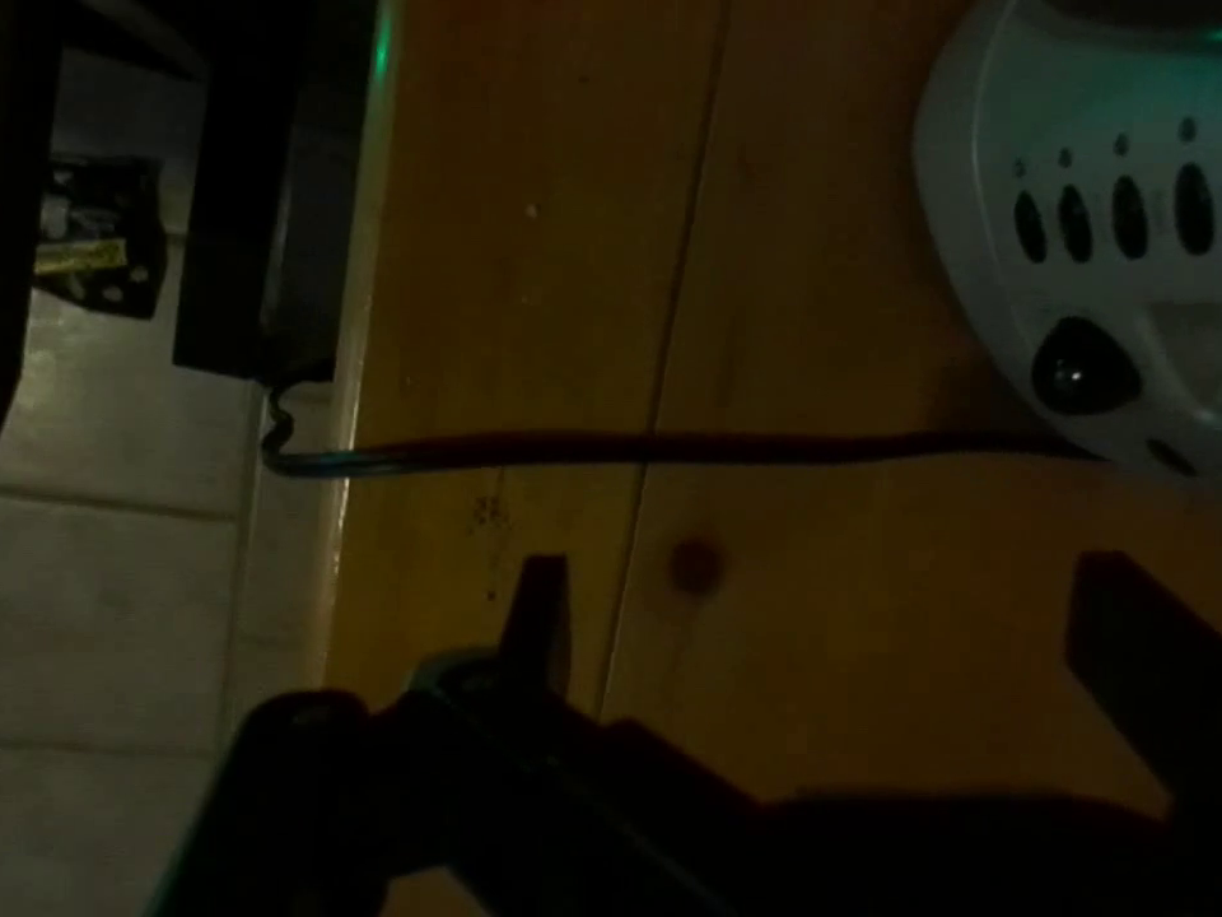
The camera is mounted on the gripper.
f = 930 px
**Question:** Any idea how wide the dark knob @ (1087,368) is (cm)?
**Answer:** The dark knob @ (1087,368) measures 2.3 centimeters across.

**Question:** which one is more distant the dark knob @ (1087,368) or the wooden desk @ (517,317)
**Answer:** When the dark knob @ (1087,368) and the wooden desk @ (517,317) are compared by camera distance, the farther is the wooden desk.

